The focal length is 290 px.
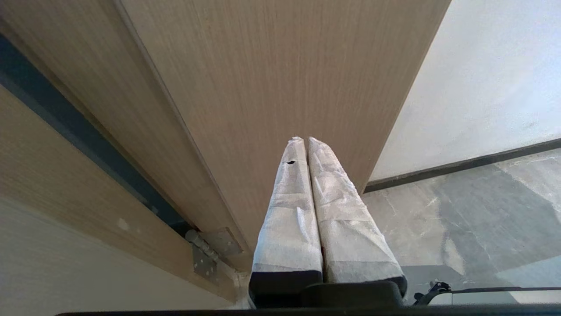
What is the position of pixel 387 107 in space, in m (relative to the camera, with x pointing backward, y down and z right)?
(-0.241, -0.047, 0.090)

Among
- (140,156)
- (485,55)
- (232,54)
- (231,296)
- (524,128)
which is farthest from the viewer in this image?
(524,128)

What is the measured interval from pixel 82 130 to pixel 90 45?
0.079 meters

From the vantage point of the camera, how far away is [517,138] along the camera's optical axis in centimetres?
77.7

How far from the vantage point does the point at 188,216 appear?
0.395 metres

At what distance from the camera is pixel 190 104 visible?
7.79 inches

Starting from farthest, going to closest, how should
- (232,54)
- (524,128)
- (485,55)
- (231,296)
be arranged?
1. (524,128)
2. (231,296)
3. (485,55)
4. (232,54)

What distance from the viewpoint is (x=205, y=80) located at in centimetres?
18.2

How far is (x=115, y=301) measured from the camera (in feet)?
1.142

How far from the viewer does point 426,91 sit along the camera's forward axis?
1.657ft

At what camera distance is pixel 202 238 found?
1.571 ft

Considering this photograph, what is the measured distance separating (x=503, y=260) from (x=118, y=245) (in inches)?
33.47

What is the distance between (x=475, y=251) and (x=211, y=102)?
0.796 metres

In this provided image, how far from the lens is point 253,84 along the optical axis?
193 mm

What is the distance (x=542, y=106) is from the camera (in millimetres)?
650

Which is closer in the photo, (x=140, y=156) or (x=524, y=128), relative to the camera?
(x=140, y=156)

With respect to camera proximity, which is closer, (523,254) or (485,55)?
(485,55)

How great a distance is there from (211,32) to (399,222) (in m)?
0.744

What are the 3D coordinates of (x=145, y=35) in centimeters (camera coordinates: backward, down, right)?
(-15.2, -6.8, -7.2)

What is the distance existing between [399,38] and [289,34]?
7.4 centimetres

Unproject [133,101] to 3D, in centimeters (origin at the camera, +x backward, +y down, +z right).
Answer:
(-20.8, -4.5, -10.7)

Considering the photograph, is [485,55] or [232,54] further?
[485,55]

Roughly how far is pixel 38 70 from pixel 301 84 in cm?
16.5
